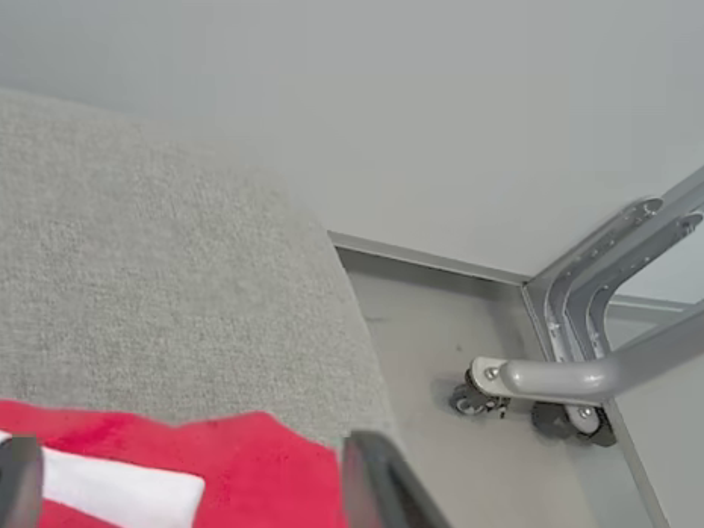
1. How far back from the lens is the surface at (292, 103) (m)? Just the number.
0.675
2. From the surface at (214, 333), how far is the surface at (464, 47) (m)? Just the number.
0.458
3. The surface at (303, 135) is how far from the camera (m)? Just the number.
0.711
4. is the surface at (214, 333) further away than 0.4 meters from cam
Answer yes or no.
no
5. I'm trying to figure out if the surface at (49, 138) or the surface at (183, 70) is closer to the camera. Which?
surface at (49, 138)
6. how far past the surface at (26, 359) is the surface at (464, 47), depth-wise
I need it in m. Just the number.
0.440
